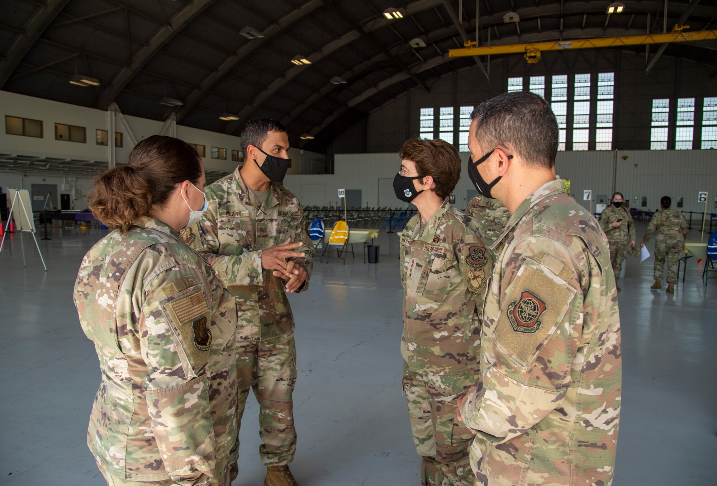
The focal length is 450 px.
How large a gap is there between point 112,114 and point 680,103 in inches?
1113

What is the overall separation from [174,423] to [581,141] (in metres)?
28.4

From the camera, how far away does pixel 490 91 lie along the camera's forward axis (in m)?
26.5

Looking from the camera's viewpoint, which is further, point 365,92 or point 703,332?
point 365,92

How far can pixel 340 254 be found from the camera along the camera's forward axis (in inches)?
400

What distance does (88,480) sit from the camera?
226 cm

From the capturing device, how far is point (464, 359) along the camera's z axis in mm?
2043

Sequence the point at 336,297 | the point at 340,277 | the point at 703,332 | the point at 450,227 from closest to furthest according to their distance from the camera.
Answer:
1. the point at 450,227
2. the point at 703,332
3. the point at 336,297
4. the point at 340,277

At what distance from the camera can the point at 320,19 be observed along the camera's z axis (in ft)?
61.8

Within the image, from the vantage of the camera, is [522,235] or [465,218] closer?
[522,235]

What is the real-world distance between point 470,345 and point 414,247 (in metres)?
0.52

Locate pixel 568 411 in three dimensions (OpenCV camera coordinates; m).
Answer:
(0.52, 0.41, 1.11)

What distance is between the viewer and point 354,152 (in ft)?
102

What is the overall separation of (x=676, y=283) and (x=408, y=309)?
7108 mm

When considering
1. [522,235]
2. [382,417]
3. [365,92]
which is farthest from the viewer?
[365,92]

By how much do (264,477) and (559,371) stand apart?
1.87 metres

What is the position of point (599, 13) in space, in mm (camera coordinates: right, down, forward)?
(11369, -10786, 21203)

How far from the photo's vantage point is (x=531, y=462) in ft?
3.69

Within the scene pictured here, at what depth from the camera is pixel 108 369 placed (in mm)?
1212

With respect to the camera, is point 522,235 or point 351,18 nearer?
point 522,235

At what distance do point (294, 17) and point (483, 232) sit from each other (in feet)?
51.7

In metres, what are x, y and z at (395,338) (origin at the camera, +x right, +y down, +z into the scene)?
(0.38, 0.98, 4.62)

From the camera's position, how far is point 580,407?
1.12 m
